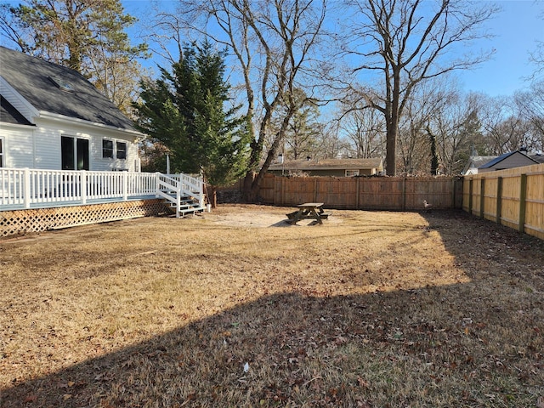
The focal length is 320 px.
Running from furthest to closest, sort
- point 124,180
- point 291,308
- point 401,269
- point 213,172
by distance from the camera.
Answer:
point 213,172, point 124,180, point 401,269, point 291,308

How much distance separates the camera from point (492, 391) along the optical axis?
2207 millimetres

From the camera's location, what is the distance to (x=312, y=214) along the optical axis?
438 inches

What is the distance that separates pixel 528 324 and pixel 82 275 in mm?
5443

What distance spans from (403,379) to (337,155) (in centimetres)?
4210

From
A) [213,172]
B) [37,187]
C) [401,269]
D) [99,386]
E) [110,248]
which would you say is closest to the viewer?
[99,386]

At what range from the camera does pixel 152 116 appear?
1413 centimetres

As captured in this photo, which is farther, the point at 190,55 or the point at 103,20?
the point at 103,20

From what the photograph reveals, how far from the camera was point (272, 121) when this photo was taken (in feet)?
72.7

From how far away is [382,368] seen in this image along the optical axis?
8.21ft

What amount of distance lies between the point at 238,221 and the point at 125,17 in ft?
67.5

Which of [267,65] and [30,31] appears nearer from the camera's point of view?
[267,65]

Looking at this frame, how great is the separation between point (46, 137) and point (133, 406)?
1187cm

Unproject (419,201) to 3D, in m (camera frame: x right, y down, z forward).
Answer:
(7.63, -0.11, 16.66)

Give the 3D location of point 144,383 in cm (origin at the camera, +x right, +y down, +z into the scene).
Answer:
(-93, 130, 233)

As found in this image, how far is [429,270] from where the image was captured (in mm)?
5090

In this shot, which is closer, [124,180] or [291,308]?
[291,308]

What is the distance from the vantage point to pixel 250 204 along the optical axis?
58.6ft

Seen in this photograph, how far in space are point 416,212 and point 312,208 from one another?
6.85 metres

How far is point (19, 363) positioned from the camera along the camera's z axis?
8.34 ft

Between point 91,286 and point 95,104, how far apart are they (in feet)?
41.0

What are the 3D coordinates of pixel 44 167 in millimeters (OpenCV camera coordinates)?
(-7803, -1269, 11055)

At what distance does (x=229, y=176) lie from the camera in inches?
561
